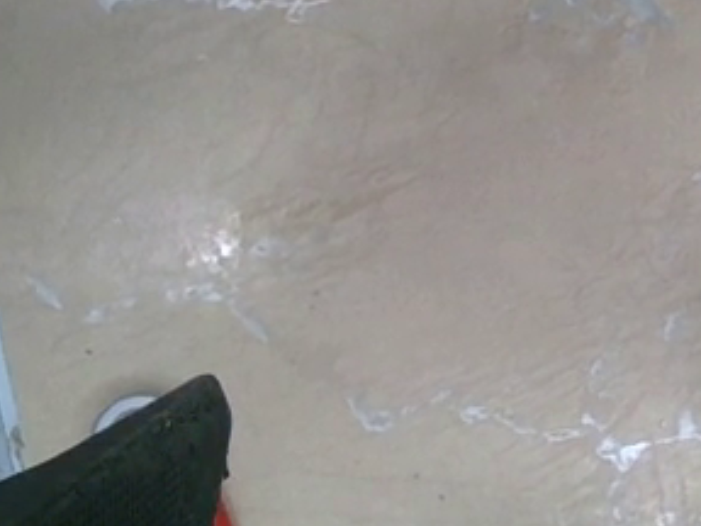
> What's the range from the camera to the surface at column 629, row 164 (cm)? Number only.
34.6
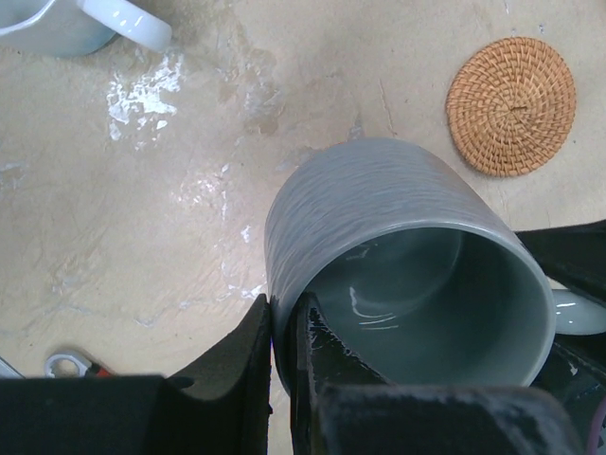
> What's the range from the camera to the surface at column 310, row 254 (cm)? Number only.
11.9
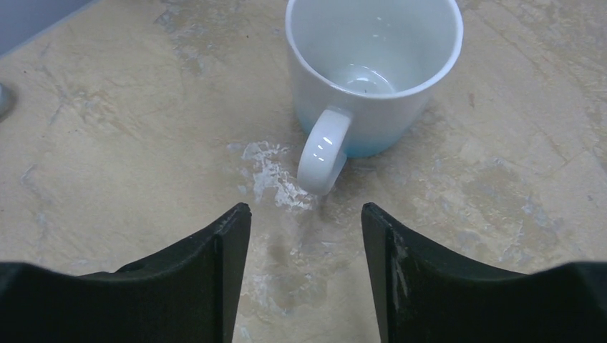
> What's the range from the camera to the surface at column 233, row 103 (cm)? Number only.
23.5
